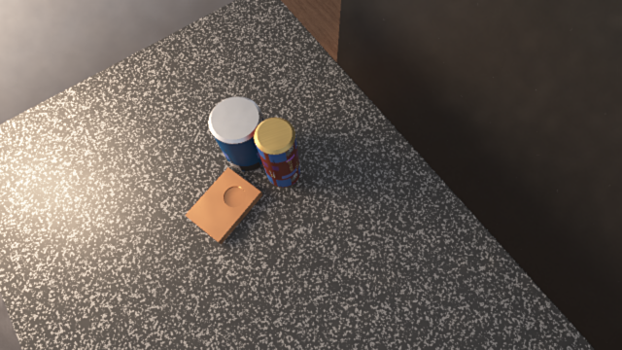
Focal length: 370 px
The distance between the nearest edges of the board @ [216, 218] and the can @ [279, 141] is 1 inch.
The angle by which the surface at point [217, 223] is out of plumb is 90 deg.
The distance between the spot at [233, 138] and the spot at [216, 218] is 5 inches.
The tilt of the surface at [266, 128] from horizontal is 1 deg.
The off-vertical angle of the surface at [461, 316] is 90 deg.
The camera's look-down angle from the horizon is 69 deg.
